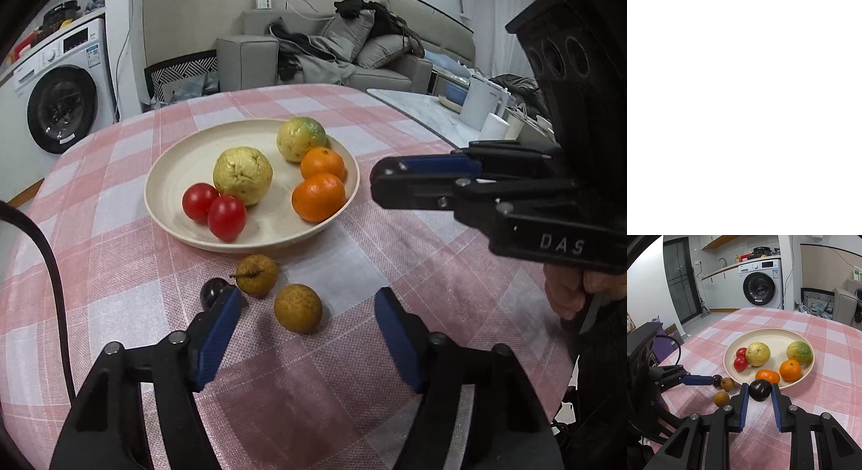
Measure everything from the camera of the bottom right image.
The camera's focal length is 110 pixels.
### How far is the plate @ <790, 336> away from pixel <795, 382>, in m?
0.156 metres

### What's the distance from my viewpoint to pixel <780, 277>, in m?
1.036 metres

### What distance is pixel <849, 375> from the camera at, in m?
0.154 metres

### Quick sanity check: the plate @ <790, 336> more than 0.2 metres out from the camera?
Yep

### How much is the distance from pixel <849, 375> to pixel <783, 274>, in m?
1.299 metres

